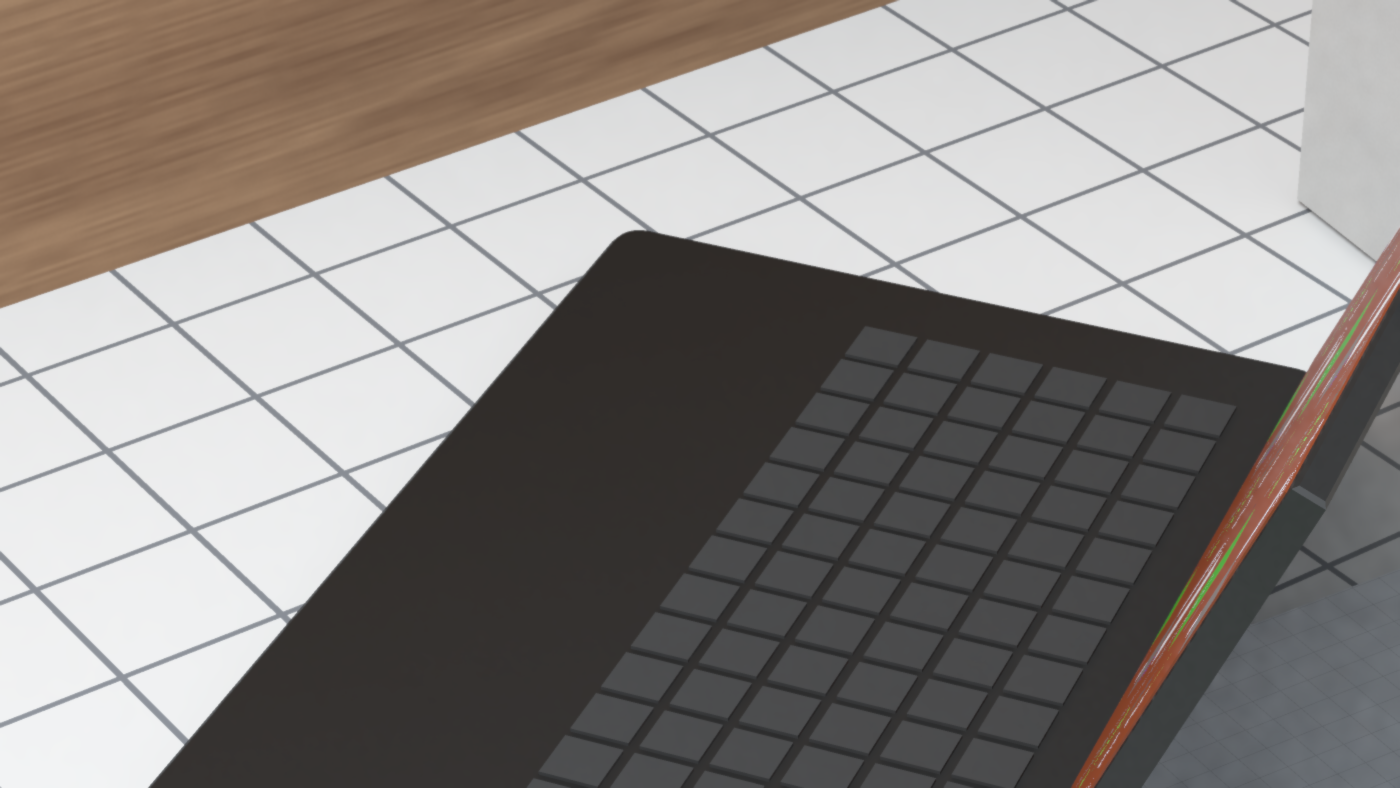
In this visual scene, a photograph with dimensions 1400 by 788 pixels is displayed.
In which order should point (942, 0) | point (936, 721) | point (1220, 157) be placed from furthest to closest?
1. point (942, 0)
2. point (1220, 157)
3. point (936, 721)

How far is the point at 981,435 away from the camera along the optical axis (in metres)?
1.22

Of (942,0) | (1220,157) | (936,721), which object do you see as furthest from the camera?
(942,0)

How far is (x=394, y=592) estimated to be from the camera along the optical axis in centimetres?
115.9

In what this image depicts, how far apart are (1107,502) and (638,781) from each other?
0.17m

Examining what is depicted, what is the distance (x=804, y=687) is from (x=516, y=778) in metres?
0.08

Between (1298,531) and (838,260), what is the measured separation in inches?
17.96

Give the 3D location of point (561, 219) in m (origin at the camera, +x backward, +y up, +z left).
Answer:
(-1.348, 0.053, 0.042)

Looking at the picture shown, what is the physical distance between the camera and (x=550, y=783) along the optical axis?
108.9 centimetres

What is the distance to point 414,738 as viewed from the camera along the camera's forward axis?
1106 mm

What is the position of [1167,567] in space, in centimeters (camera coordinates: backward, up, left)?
(-116.6, -4.6, -12.4)

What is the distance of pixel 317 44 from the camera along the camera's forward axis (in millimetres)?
1331

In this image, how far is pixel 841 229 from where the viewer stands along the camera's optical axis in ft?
4.40

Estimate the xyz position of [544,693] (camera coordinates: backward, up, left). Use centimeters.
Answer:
(-112.1, -7.6, 4.0)

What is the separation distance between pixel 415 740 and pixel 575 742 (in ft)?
0.13

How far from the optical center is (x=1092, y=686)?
1.12m

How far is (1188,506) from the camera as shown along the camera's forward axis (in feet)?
3.90

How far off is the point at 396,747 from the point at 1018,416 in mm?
223

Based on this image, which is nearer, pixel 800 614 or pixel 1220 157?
pixel 800 614

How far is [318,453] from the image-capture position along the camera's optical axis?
1240 mm

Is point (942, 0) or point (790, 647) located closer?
point (790, 647)

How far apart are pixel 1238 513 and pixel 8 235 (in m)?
0.41
